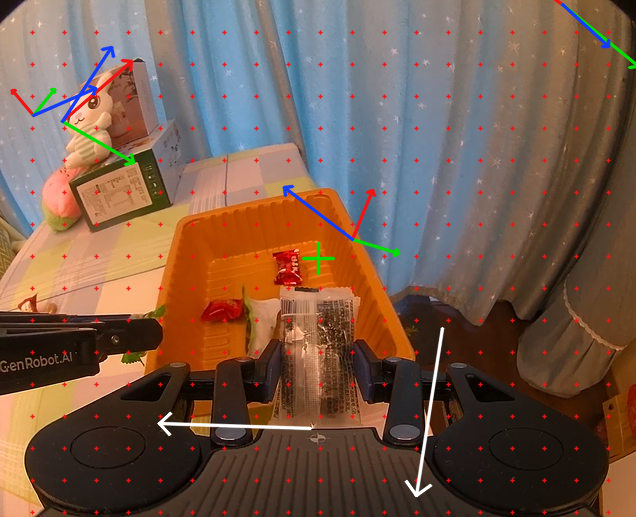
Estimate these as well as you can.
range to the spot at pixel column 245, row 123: 75.3 cm
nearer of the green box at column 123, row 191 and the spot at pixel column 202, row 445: the spot at pixel column 202, row 445
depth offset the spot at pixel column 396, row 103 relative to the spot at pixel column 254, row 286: 27.3 cm
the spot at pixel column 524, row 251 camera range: 90.0 cm
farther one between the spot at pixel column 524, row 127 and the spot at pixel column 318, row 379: the spot at pixel column 524, row 127
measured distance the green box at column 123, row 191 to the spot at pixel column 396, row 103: 64.5 cm
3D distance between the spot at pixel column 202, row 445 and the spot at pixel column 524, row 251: 116.2 cm
